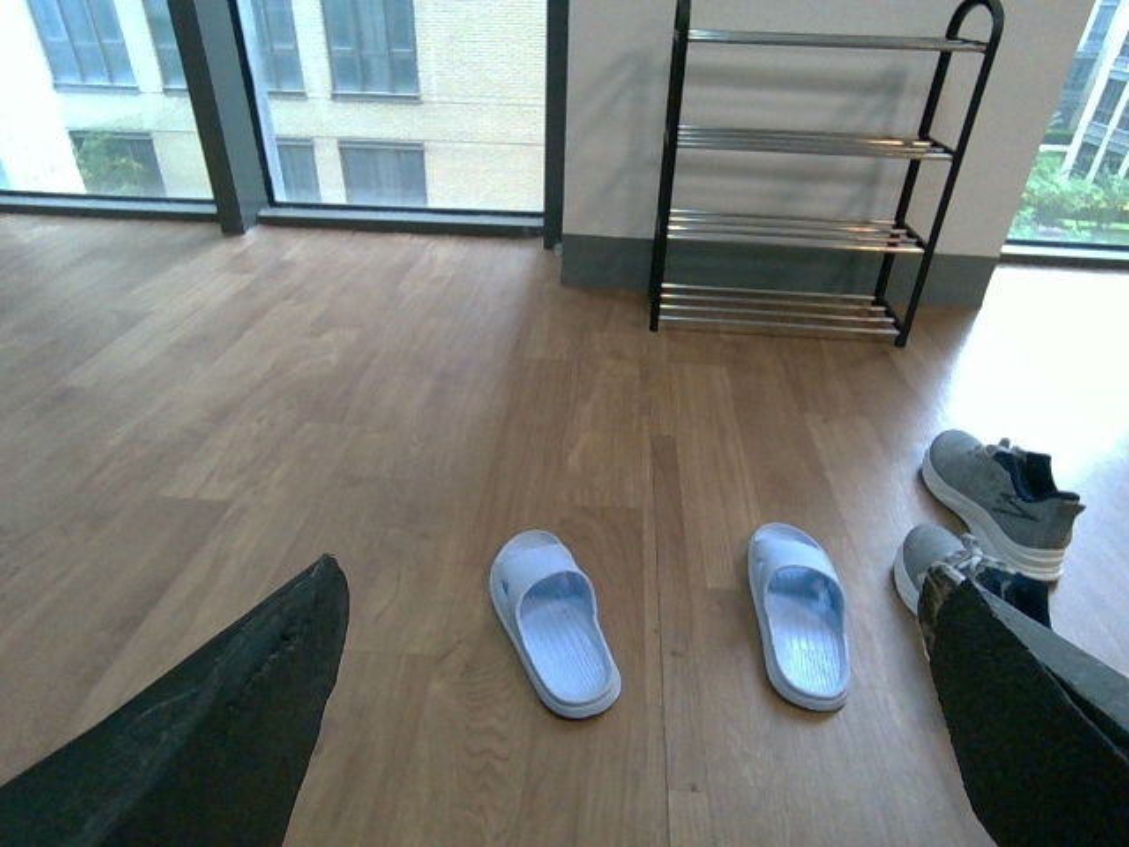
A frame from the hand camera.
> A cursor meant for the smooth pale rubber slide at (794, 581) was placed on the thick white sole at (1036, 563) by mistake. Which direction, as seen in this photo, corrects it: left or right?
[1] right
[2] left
[2]
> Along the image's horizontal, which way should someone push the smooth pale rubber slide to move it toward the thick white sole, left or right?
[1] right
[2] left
[1]
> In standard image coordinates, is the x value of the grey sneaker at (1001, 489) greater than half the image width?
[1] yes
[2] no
[1]
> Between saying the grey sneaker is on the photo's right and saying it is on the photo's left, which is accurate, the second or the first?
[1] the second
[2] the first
[2]
